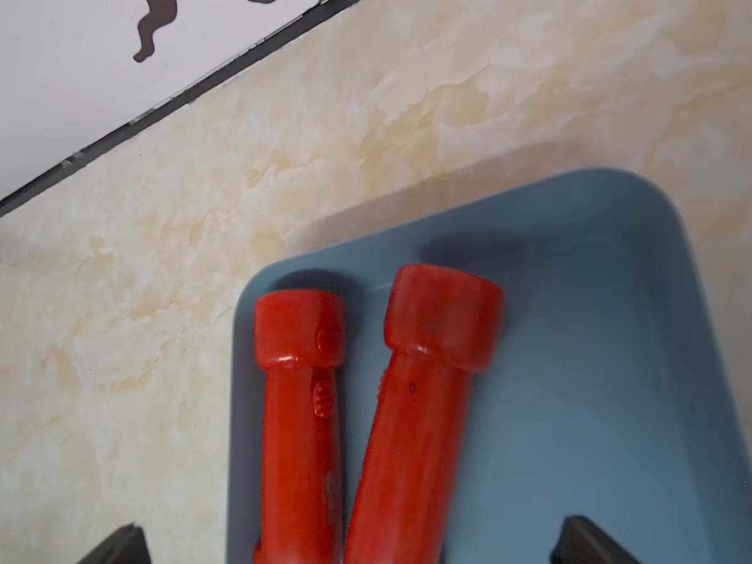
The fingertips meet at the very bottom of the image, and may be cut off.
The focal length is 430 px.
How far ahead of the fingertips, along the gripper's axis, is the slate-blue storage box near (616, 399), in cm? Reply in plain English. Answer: Projected onto the approach axis, the distance from the fingertips to the slate-blue storage box near (616, 399) comes to 6.6 centimeters.
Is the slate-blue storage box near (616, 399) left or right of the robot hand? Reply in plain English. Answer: Relative to my fingers, the slate-blue storage box near (616, 399) is on my right.
